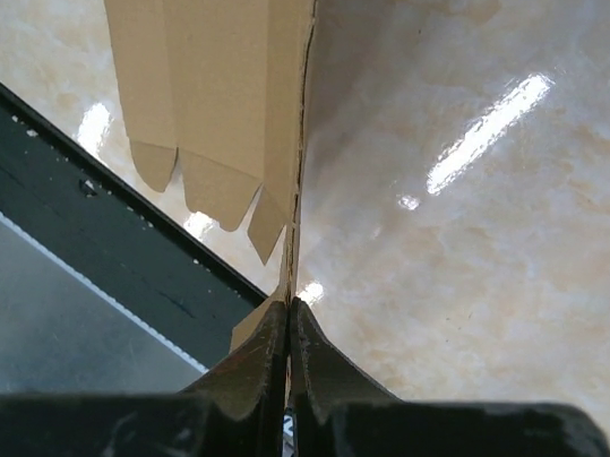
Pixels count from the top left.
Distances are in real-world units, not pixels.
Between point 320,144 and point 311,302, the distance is 0.150m.
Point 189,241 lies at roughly 0.411m from the camera.
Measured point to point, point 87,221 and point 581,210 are 0.416m apart.
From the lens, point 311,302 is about 0.403m away.
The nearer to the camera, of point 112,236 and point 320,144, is point 320,144.
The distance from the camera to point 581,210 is 0.299m.
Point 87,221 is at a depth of 0.425m.
